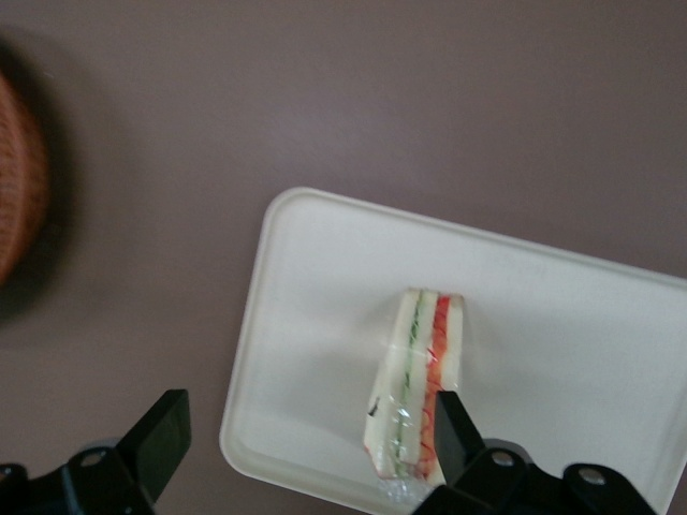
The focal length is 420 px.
From the jaws, how far left or right is the sandwich at pixel x=419, y=392? Measure in m.
Answer: 0.064 meters right
gap between jaw tips and the tray at pixel x=322, y=322? Measure in m.
Answer: 0.198 meters
How far should the end effector advance along its axis to be level with the sandwich at pixel x=419, y=392? Measure in m.
Answer: 0.120 meters
